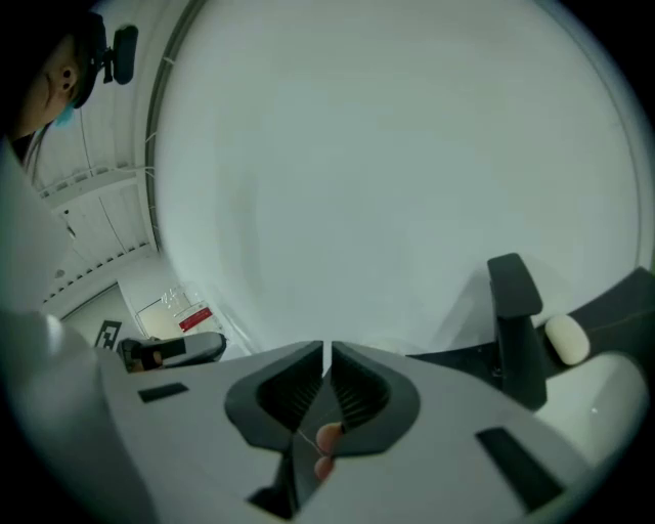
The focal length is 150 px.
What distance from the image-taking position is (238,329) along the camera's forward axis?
79.5cm

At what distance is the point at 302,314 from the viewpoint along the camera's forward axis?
396mm

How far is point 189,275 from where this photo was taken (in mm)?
1076

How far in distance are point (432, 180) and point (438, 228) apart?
2.45 inches

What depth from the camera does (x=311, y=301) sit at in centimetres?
35.5

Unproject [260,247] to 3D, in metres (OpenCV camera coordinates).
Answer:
(-0.173, -0.037, 0.374)

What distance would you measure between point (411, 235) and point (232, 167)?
16.80 inches

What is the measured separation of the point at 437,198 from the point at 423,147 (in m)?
0.065

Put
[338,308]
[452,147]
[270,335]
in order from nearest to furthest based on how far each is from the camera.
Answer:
[452,147] < [338,308] < [270,335]

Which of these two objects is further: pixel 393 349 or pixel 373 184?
pixel 393 349

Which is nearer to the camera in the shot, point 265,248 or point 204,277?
point 265,248

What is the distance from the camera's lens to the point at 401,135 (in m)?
0.152

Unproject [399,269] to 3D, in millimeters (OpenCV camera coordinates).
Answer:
(110, 12, 225)

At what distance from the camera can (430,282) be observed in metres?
0.208

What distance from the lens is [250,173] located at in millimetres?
297

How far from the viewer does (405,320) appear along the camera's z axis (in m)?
0.252

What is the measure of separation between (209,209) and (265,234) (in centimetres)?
31.8

